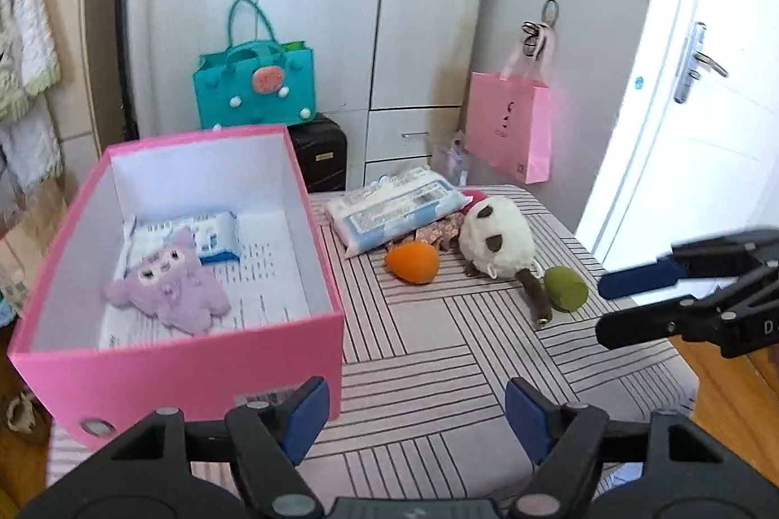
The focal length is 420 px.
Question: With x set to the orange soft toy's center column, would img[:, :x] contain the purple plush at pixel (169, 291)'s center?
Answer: Yes

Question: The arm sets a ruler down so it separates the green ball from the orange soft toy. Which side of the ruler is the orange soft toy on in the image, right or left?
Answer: Left

